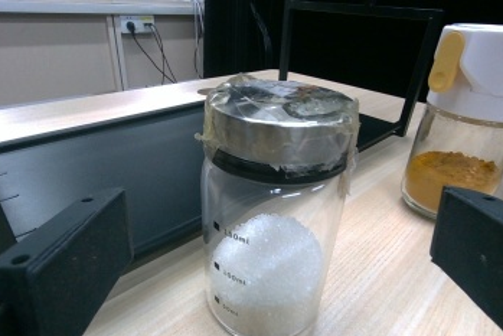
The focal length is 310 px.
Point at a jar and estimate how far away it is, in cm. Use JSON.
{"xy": [278, 137], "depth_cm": 10.5}
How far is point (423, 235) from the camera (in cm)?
22.6
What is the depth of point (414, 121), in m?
0.433
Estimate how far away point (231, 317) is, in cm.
15.0
